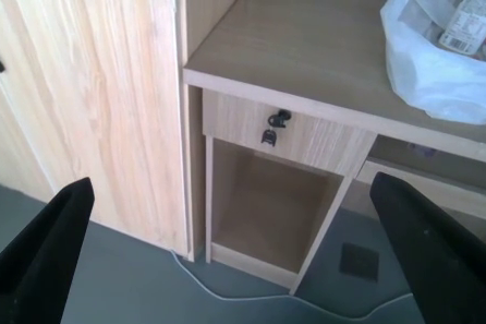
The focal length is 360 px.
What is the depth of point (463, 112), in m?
0.493
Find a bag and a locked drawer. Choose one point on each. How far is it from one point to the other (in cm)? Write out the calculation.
Bag: at (464, 88), depth ~ 48.6 cm
Locked drawer: at (304, 140), depth ~ 62.1 cm
Difference in the image plane ~ 18.1 cm
Depth difference = 62.1 - 48.6 = 13.5 cm
Straight-line distance = sqrt(difference in the image plane**2 + depth difference**2) = sqrt(18.1**2 + 13.5**2) = 22.6 cm
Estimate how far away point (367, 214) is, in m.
1.225
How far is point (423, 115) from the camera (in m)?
0.527
